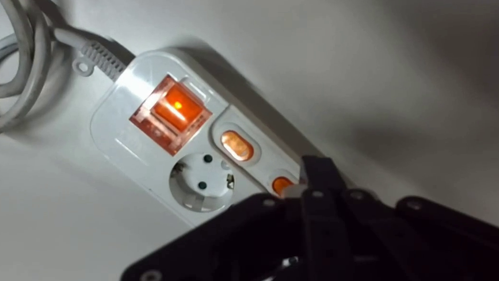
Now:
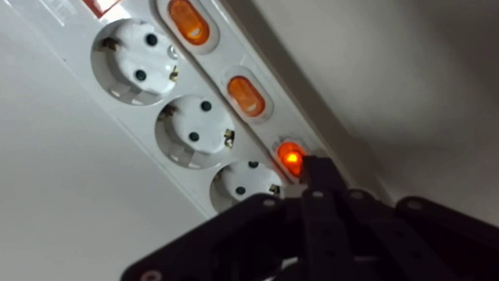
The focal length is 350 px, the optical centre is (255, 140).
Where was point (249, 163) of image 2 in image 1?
hidden
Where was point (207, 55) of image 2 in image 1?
[254, 165]
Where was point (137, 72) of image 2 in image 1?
[199, 183]
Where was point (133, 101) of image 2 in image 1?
[202, 208]
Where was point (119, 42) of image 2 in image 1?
[184, 165]
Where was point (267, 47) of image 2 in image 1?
[294, 144]
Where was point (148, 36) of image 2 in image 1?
[205, 156]
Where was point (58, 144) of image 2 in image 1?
[136, 243]
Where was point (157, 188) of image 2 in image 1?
hidden
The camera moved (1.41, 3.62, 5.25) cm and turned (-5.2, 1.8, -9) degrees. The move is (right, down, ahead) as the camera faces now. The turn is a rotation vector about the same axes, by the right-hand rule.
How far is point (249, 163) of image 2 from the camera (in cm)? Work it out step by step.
Match in image 1: hidden, so can't triangulate
Estimated depth ≈ 20.0 cm
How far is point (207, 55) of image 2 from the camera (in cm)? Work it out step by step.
Match in image 1: (254, 165)
Lens distortion: small
Corrected for the turn = (254, 165) rotated by (5.2, -1.8, 9) degrees = (242, 132)
Shift in y = 132 − 55 = 77 px
Pixels from centre = 132 − 140 = -8 px
Depth = (focal length × move down − pixels from centre × move ahead) ÷ shift = (350 × 3.62 − (-8) × 5.25) ÷ 77 = (1267 − (-42)) ÷ 77 = 1309 ÷ 77 = 17.0 cm
